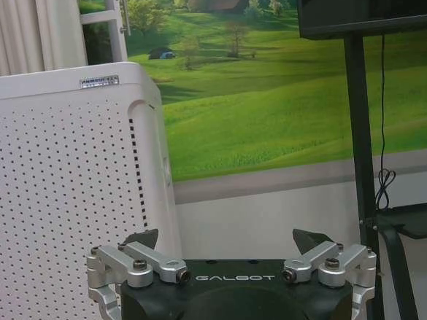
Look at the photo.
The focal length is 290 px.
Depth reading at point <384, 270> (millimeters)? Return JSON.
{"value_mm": 1076}
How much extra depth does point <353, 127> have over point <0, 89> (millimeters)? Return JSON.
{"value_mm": 418}
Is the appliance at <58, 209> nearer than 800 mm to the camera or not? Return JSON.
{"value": true}
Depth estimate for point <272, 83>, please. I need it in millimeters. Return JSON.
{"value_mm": 1033}
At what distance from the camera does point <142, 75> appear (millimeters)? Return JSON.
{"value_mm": 548}
